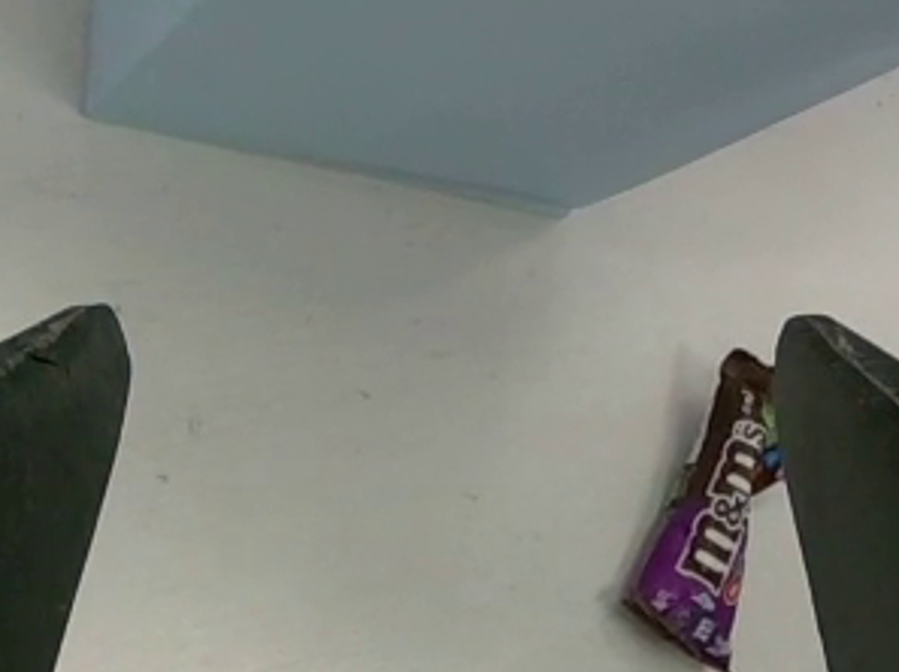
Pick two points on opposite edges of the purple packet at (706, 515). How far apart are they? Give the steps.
True span ≈ 12.1 cm
Opposite edges: (676, 639), (747, 354)
Span in pixels = √((747 - 676)² + (639 - 354)²) = 294 px
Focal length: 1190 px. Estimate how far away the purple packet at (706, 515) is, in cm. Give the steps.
Distance from the camera = focal length · true span / span in pixels = 1190 · 12.1 / 294 = 49.0 cm
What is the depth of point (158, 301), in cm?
39.4
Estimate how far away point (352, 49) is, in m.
0.353
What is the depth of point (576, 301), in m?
0.506
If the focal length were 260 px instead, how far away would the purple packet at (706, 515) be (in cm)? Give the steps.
Distance from the camera = focal length · true span / span in pixels = 260 · 12.1 / 294 = 10.7 cm
